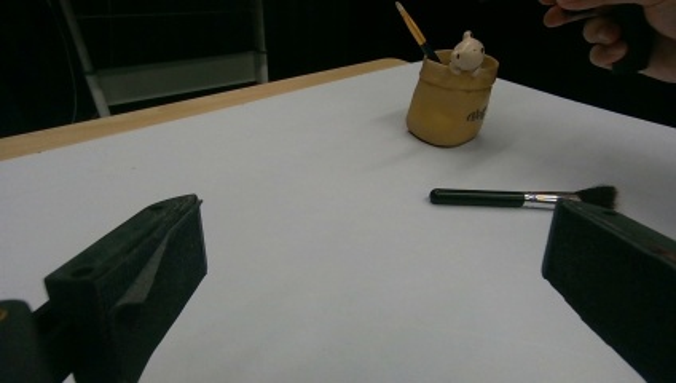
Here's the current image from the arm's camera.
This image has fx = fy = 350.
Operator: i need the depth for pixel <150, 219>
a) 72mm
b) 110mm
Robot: a) 72mm
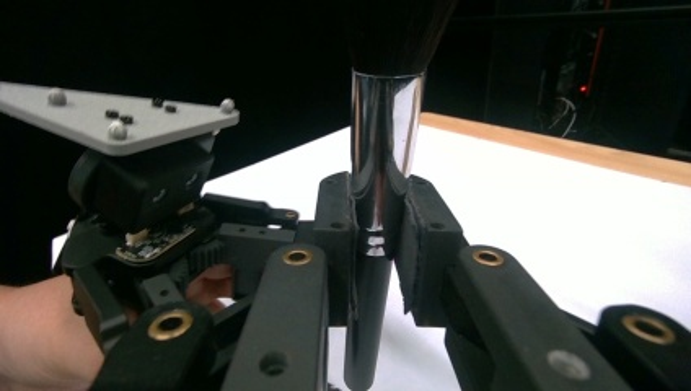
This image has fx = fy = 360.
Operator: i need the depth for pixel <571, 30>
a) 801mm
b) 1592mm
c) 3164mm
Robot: b) 1592mm
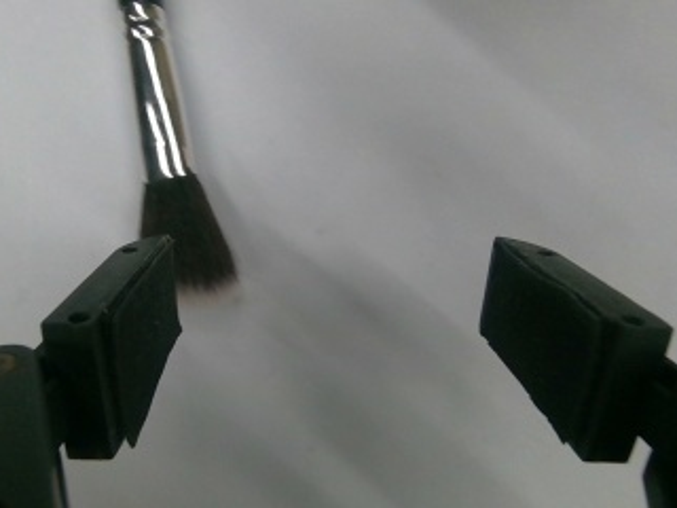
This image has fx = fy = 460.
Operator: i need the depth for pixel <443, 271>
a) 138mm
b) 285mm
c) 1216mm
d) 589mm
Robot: a) 138mm
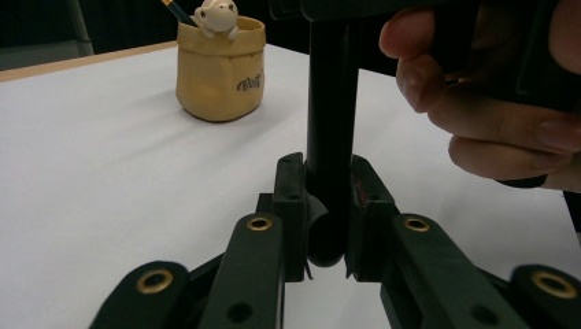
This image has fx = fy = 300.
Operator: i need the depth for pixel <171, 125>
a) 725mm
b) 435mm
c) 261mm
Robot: c) 261mm
